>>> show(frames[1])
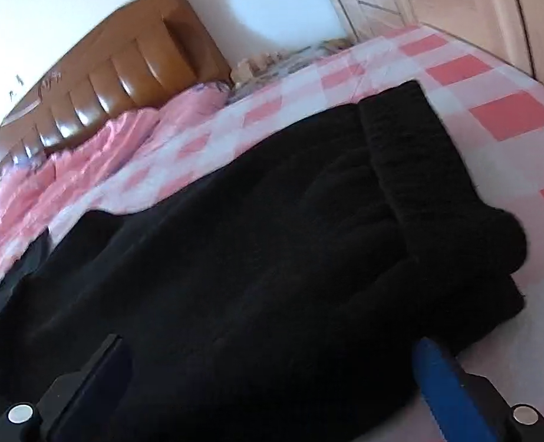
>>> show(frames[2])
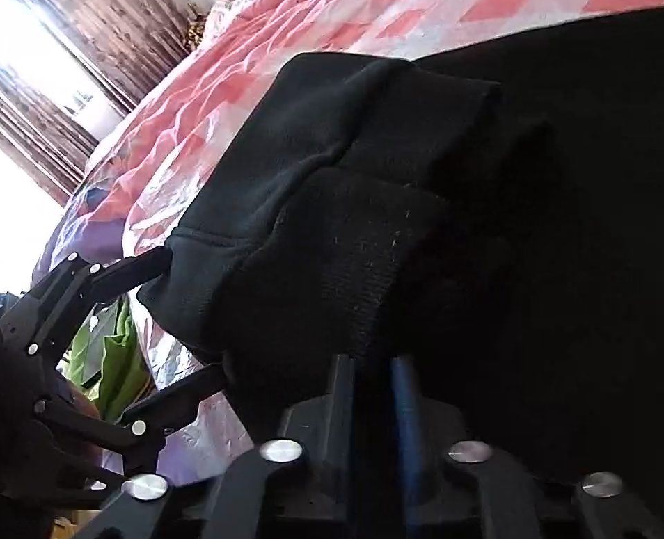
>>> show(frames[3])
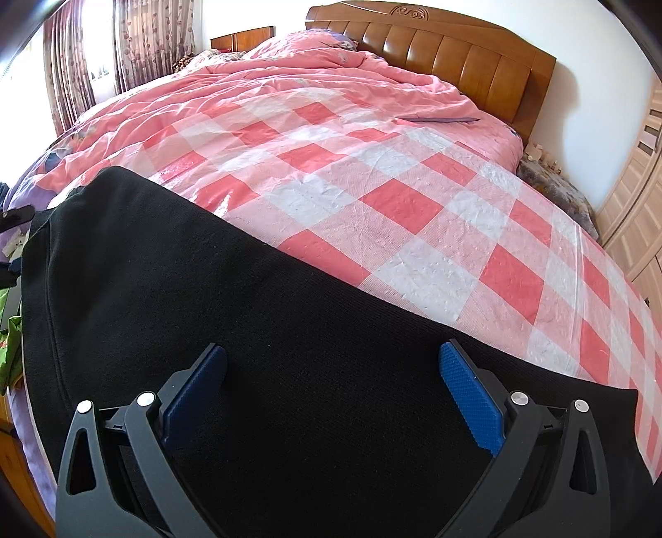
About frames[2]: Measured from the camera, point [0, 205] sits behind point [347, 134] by 285 centimetres.
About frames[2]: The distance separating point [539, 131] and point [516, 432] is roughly 11 centimetres.
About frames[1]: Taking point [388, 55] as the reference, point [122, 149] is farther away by 83 centimetres.
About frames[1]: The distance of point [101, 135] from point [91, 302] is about 148 centimetres.
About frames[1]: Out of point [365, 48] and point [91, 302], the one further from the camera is point [365, 48].
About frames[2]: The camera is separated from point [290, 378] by 16 centimetres.
